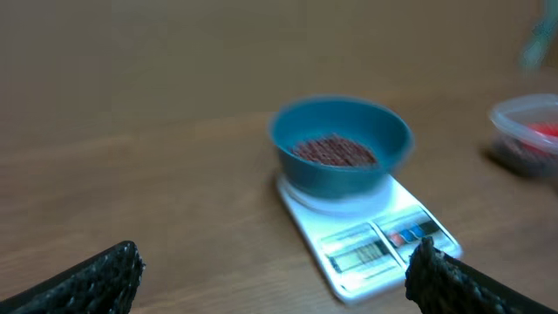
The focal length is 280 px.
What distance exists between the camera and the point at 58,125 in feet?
1.66

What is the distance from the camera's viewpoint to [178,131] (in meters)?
0.56

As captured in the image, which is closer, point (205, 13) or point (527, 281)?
point (527, 281)

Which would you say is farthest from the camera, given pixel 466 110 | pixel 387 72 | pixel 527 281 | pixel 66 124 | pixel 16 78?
pixel 387 72

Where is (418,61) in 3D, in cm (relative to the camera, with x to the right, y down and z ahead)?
(33.6, -23.5, 68.7)

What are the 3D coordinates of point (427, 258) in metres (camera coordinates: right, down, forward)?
(0.046, 0.032, 0.088)

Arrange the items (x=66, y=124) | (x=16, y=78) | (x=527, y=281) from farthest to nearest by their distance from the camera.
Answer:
(x=66, y=124)
(x=16, y=78)
(x=527, y=281)

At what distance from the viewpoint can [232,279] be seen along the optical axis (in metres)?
0.29

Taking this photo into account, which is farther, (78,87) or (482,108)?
(482,108)

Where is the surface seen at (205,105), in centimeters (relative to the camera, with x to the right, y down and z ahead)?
(-15.2, -10.5, 57.4)

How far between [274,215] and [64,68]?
1.393 ft

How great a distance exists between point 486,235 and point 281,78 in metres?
0.44

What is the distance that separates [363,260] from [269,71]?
0.42 m

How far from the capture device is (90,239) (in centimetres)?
34.1

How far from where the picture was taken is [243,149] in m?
0.50

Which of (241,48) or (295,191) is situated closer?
(295,191)

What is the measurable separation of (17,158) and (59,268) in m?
0.31

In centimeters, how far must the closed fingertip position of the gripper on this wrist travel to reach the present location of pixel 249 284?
21.9

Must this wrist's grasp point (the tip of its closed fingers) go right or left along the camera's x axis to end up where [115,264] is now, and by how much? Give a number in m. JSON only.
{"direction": "left", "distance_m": 0.047}

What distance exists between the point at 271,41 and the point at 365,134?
276 millimetres

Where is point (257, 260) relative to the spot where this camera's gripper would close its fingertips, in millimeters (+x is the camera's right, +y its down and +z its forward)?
(-24, 80, 219)

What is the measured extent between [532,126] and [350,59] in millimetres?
352

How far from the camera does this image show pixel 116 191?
41.3 cm

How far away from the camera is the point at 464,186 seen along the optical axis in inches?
16.08

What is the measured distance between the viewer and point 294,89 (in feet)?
2.03

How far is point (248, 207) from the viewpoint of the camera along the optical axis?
1.256 ft

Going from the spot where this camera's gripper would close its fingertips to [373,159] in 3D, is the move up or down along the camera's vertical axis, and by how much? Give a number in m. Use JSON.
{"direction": "up", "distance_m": 0.032}
